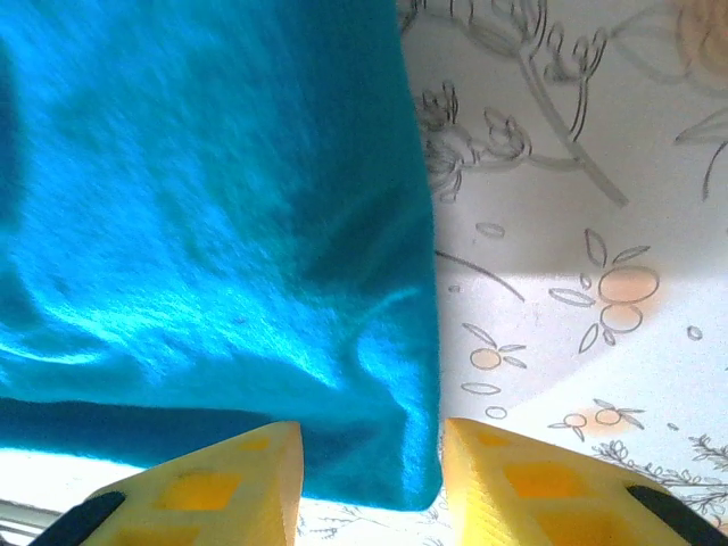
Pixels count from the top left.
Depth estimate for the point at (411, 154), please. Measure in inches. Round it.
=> 3 inches
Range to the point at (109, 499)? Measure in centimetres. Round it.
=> 6 centimetres
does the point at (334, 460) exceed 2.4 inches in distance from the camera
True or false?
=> true
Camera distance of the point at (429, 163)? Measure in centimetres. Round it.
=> 10 centimetres
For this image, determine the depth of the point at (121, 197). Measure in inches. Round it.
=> 3 inches
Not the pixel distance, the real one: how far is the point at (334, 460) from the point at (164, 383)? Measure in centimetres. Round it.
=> 6 centimetres
